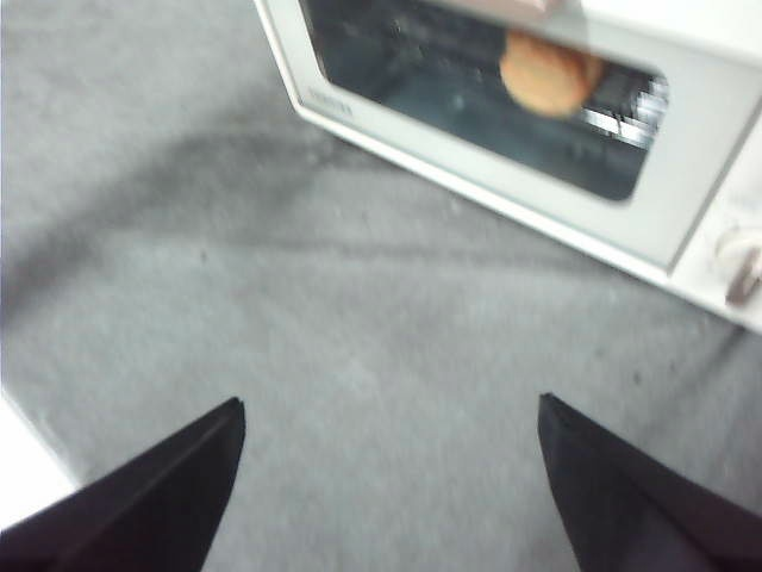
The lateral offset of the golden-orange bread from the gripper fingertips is 7.8 cm to the right.
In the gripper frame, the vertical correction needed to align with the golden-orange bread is 7.1 cm up.
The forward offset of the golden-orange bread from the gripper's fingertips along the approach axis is 18.1 cm.
